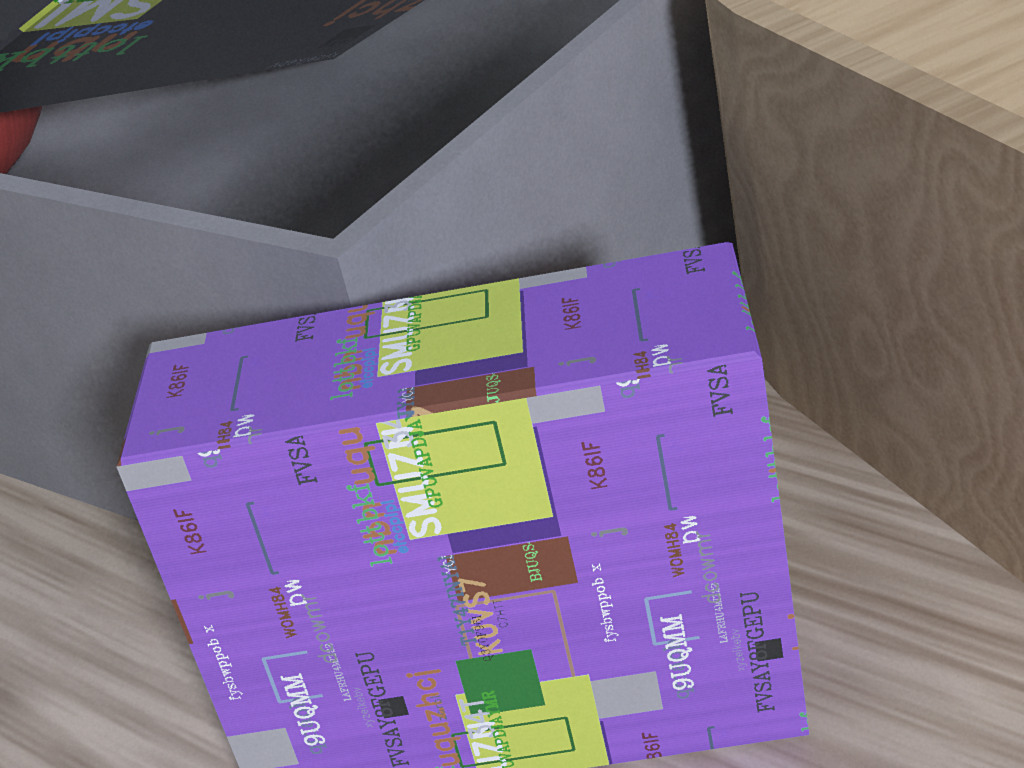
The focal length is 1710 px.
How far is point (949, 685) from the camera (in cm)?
26.2
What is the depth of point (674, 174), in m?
0.33
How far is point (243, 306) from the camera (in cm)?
27.2
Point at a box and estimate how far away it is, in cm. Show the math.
Pixel: (479, 523)
Opposite edges: (162, 578), (777, 487)
Span in the image = sqrt((777 - 162)^2 + (578 - 487)^2) = 622 px
Physical span ≈ 8.6 cm
Depth = focal length * physical span / span in the image = 1710 * 8.6 / 622 = 23.6 cm
